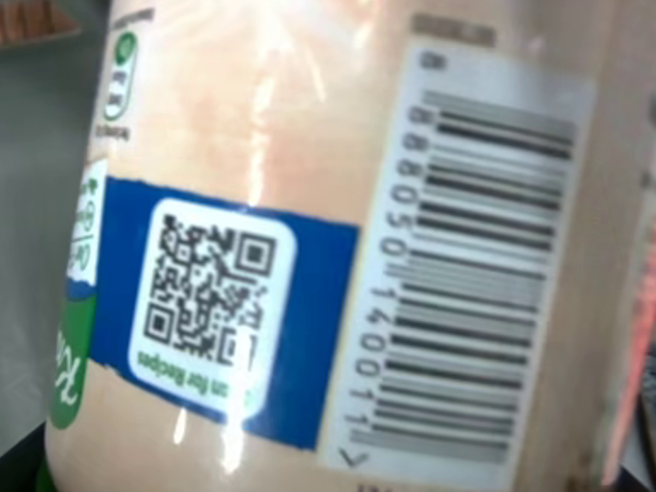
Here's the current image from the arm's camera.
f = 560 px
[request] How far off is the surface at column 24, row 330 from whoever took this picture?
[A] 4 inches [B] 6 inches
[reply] [A]
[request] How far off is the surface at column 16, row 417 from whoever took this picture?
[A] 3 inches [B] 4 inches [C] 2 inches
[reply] [B]
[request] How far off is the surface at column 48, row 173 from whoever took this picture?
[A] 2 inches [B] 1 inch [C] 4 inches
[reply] [C]
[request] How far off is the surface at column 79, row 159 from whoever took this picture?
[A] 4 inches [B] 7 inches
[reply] [A]
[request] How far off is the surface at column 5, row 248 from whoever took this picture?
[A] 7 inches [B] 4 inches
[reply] [B]
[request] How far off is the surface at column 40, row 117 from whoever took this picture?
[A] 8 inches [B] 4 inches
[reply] [B]
